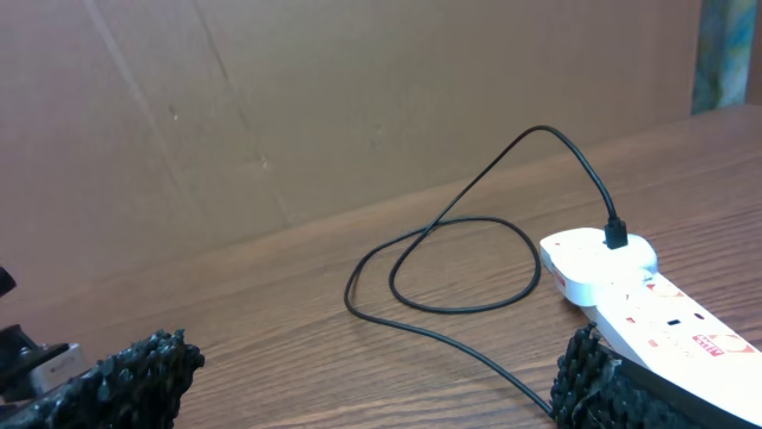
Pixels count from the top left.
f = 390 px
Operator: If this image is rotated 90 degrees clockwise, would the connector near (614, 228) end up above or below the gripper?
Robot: Below.
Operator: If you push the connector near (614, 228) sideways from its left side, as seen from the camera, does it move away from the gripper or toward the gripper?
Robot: Away from the gripper.
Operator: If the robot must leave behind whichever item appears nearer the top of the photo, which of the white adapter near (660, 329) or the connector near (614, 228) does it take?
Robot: The white adapter.
